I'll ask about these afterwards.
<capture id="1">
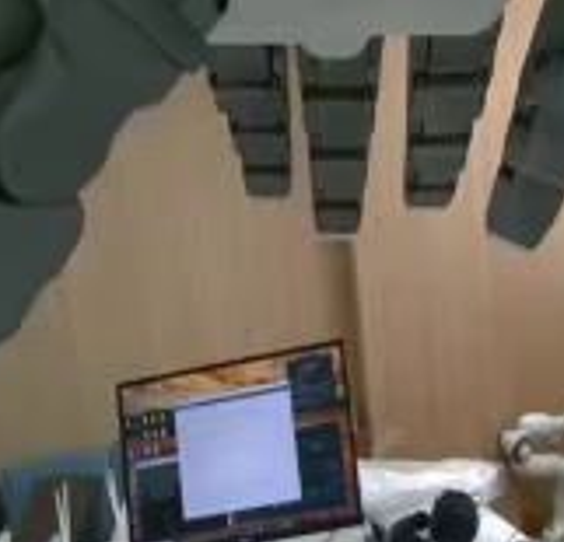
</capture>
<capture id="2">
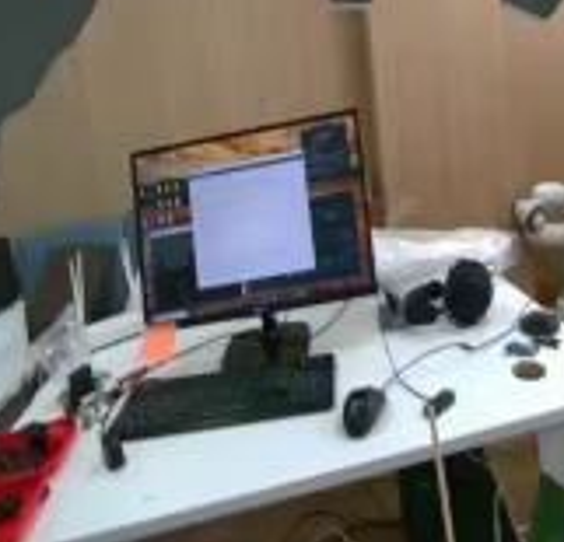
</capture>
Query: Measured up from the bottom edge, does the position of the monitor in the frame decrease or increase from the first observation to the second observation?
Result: increase
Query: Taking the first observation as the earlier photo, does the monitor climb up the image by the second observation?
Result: yes
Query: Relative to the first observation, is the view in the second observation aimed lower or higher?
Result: lower
